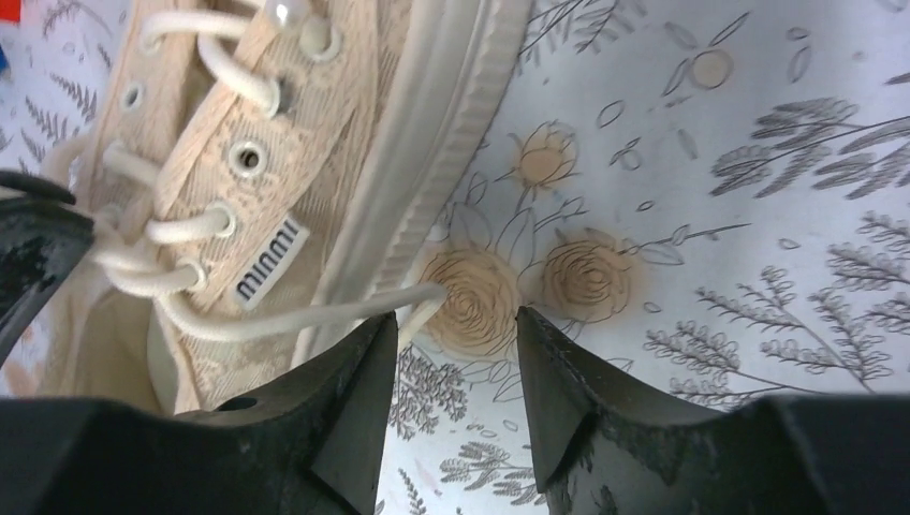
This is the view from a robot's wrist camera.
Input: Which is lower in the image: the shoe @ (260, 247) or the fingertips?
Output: The fingertips are lower in the image.
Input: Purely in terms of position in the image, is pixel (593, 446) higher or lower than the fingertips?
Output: Pixel (593, 446) is lower in the image.
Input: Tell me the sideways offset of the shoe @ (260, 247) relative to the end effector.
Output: Should be 46 millimetres to the left.
